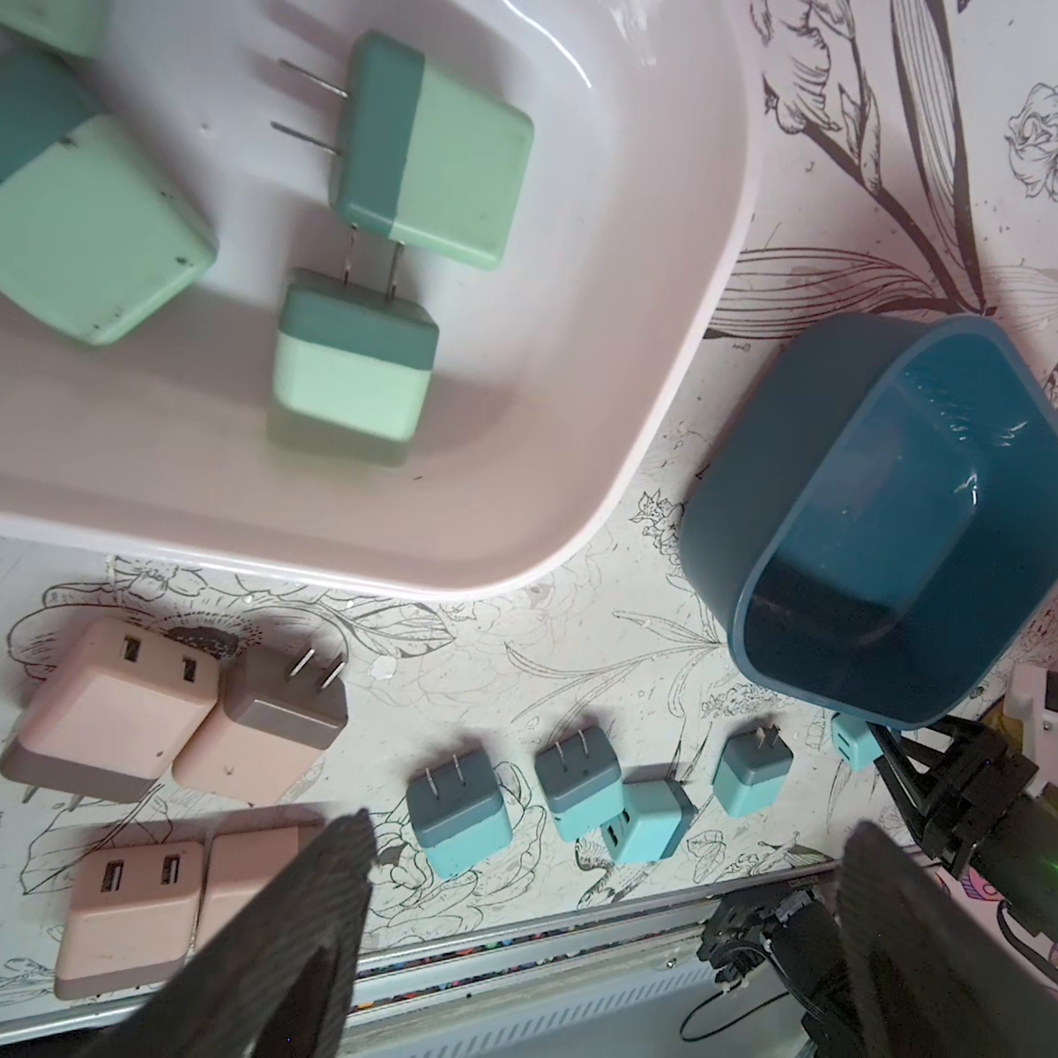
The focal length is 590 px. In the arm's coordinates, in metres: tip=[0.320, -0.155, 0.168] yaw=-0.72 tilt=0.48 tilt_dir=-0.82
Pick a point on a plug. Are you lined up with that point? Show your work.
Plug: at (117, 711)
Going straight down, the gripper lands at: (440, 526)
Error right in the picture ≈ -0.101 m
Error up in the picture ≈ -0.046 m
Picture right, in the arm's axes = (cos(yaw), sin(yaw)) = (cos(-0.72), sin(-0.72)) = (0.752, -0.659)
Picture up, in the arm's axes = (-sin(yaw), cos(yaw)) = (0.659, 0.752)
Move = error right × picture right + error up × picture up = -0.101 × (0.752, -0.659) + (-0.046) × (0.659, 0.752) = (-0.106, 0.032) m
Target = tip + move = (0.320, -0.155) + (-0.106, 0.032) = (0.214, -0.123) m
Length of the move = √((-0.106)² + 0.032²) = 0.111 m
Lined up (within 0.02 m)? 0.111 ≥ 0.02, so no
